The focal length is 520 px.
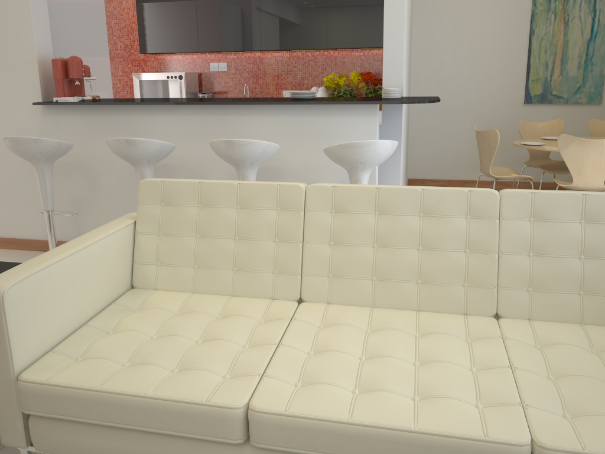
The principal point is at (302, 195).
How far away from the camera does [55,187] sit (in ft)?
13.6

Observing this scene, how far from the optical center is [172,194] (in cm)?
235

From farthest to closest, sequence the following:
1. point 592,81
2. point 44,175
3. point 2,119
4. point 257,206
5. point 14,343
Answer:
point 592,81 > point 2,119 > point 44,175 > point 257,206 > point 14,343

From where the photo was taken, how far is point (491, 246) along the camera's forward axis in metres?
2.05

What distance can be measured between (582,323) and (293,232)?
1.17 metres

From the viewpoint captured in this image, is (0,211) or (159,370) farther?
(0,211)

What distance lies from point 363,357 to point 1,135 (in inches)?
144

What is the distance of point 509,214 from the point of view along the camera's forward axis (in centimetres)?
204

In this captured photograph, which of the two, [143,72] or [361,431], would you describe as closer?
[361,431]

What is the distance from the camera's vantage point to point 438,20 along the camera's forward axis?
615 cm

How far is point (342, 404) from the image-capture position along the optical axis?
153 cm

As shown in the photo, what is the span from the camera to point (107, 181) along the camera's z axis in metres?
4.04

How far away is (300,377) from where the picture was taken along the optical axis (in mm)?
1682

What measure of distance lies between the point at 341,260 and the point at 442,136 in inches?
183

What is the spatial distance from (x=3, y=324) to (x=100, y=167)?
2523 millimetres

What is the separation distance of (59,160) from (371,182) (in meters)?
2.43

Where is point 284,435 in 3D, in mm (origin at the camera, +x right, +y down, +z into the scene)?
(-52, 686, 1496)

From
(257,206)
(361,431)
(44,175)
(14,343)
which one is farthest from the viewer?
(44,175)

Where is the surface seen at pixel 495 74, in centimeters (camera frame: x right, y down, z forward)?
(227, -142, 615)

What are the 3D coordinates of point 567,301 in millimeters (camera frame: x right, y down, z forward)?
(1003, 400, 1981)

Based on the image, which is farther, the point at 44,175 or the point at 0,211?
the point at 0,211

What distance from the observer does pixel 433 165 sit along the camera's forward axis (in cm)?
653

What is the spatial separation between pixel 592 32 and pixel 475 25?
49.5 inches
